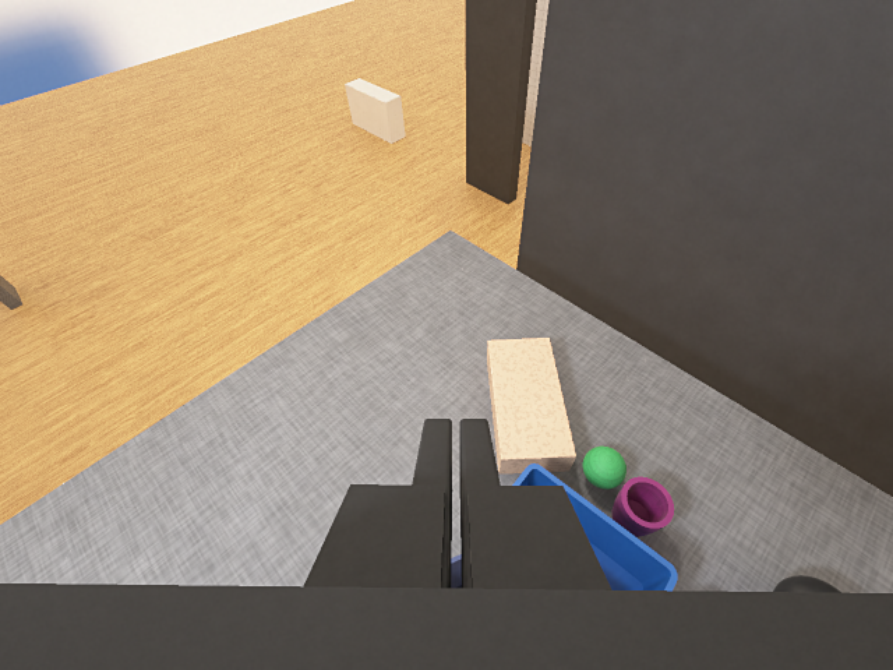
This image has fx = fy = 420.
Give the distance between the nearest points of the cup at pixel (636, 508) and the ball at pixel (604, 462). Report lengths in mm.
6 mm
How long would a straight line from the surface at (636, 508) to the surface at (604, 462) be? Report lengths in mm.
59 mm
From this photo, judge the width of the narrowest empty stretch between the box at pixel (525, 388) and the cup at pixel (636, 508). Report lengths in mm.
49 mm
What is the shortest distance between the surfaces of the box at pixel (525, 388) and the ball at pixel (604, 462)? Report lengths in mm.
11 mm
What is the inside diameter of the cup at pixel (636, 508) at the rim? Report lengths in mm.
36 mm
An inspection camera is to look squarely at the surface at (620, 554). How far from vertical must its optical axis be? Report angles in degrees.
89°
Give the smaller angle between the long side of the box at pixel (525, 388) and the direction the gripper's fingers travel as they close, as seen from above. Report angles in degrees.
88°
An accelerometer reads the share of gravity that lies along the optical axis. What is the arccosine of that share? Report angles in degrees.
38°
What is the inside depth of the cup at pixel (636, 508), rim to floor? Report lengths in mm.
43 mm
